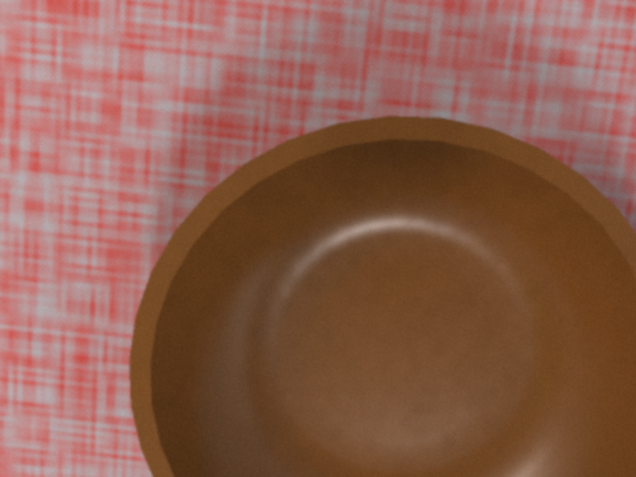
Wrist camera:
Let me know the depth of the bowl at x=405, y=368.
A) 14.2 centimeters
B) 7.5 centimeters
A)
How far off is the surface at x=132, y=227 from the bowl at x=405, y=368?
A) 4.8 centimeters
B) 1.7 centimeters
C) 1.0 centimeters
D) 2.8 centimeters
A)
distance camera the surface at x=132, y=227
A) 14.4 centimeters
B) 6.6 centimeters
A)
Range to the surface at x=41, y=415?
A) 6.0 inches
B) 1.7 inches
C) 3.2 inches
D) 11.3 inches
A)
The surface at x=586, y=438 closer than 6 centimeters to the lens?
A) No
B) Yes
A)
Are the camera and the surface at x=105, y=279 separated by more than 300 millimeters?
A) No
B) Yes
A)
